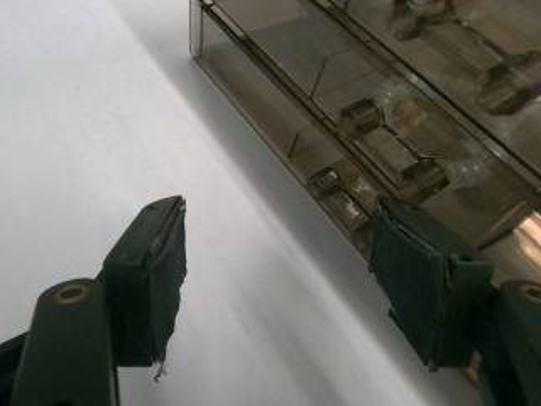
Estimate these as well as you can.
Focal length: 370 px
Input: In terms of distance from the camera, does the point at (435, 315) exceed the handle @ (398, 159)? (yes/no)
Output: no
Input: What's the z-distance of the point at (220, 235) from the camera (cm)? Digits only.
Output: 14.4
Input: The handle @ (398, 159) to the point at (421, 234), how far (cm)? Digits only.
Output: 3.7
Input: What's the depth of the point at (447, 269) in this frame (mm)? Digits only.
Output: 71
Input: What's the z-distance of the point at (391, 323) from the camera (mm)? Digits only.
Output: 138
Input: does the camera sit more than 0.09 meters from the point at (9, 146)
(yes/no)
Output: yes
